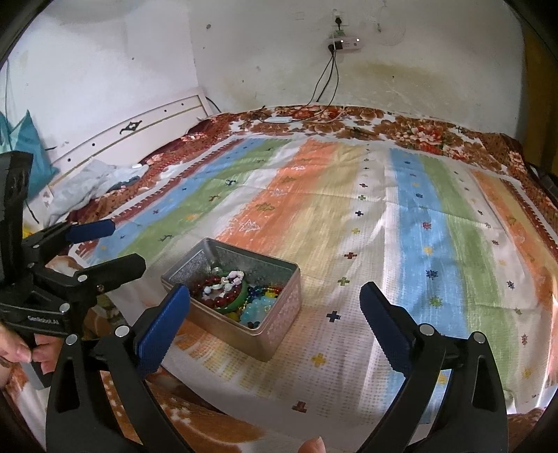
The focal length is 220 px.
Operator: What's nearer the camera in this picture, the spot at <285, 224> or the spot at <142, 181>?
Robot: The spot at <285, 224>.
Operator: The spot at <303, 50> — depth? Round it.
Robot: Approx. 85 cm.
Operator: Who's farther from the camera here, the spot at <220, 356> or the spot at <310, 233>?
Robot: The spot at <310, 233>.
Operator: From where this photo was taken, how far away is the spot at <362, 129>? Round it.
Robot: Approx. 83 cm.
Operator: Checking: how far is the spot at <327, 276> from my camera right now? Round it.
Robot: Approx. 29 cm.
